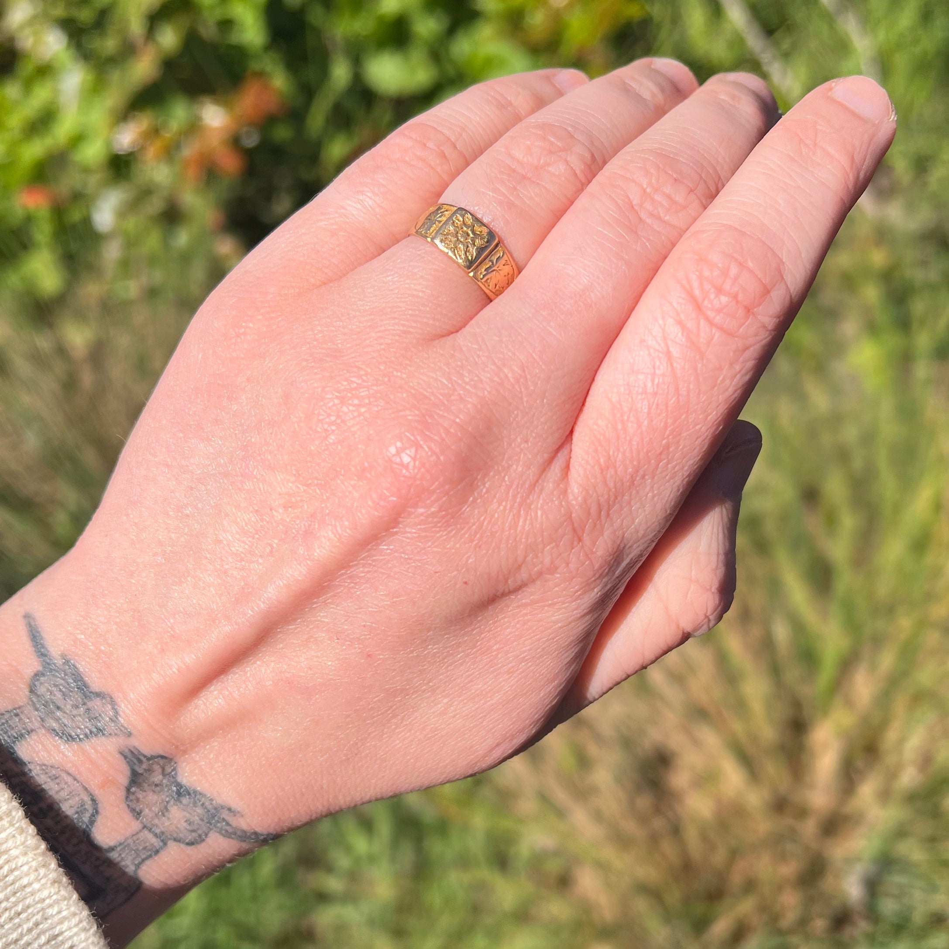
How long is the gold ring at (470,246) in actual size? [cm] Just the number.
1.8

